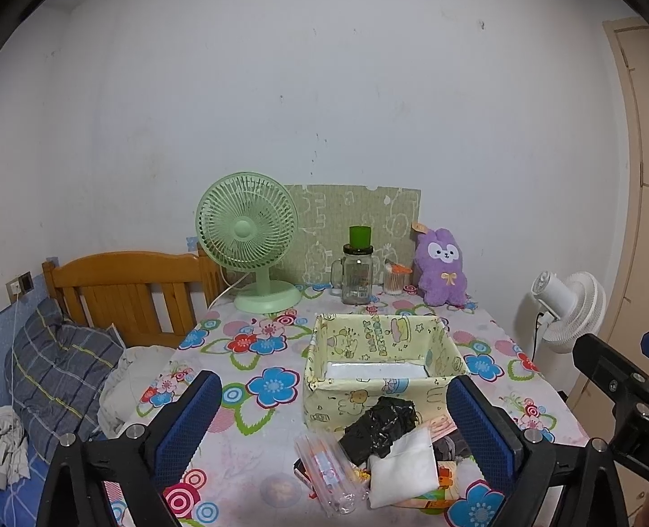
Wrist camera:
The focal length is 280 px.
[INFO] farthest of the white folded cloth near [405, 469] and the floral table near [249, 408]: the floral table
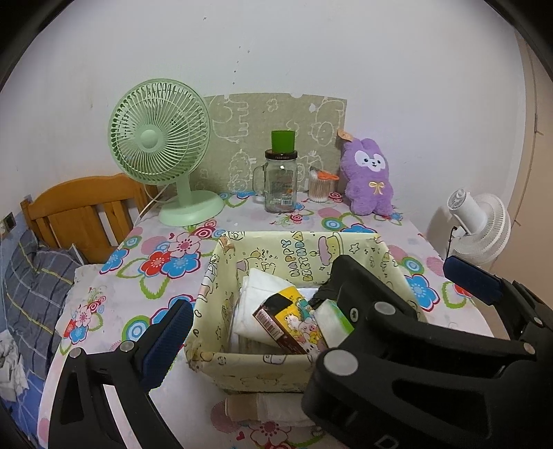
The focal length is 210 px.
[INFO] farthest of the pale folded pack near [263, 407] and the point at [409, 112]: the point at [409, 112]
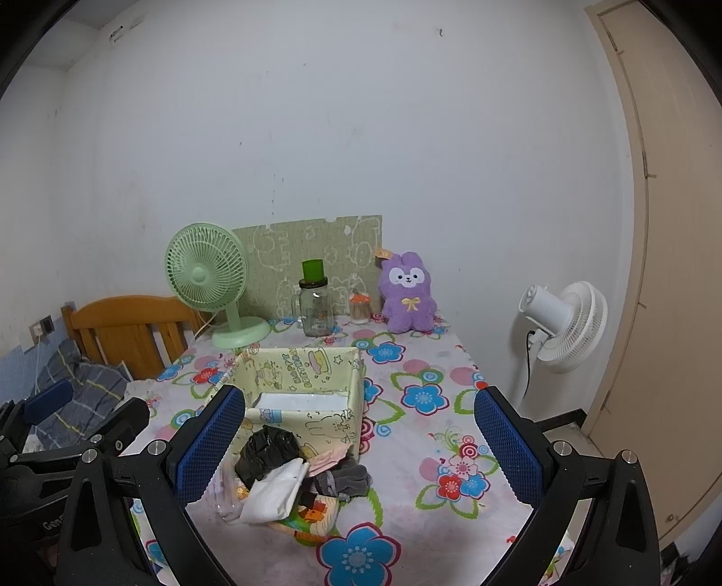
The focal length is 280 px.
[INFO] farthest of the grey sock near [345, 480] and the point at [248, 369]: the point at [248, 369]
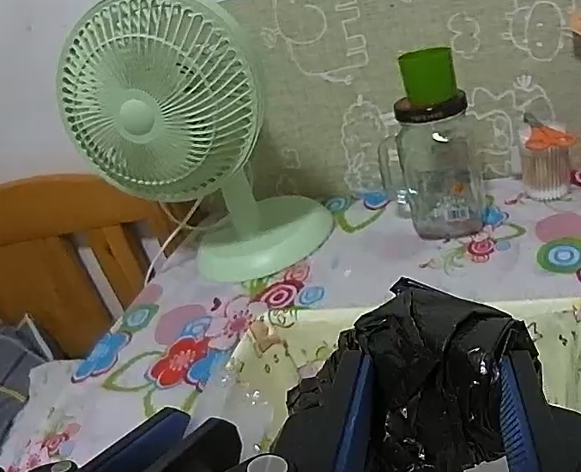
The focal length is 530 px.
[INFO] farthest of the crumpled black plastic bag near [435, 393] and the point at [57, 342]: the point at [57, 342]
